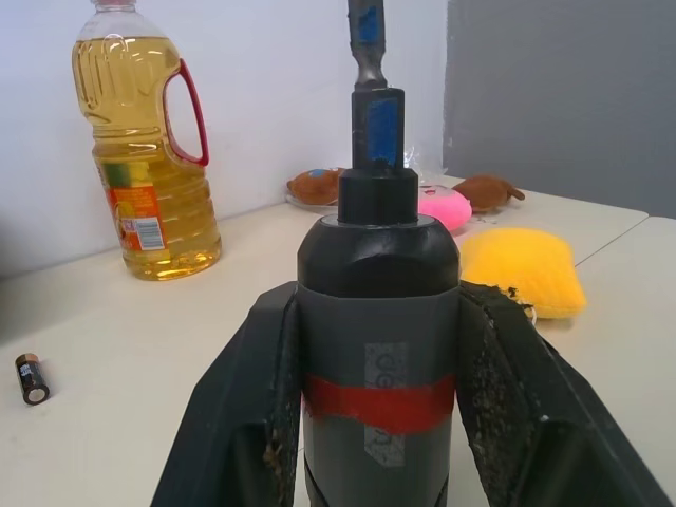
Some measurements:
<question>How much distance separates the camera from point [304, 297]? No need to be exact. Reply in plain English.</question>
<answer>It's roughly 8 cm from the lens.</answer>
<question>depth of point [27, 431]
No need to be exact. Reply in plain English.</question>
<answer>Roughly 23 cm.</answer>
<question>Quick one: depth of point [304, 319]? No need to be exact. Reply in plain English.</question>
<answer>Approximately 9 cm.</answer>
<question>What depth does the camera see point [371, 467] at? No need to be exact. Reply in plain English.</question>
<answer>Depth: 8 cm.</answer>
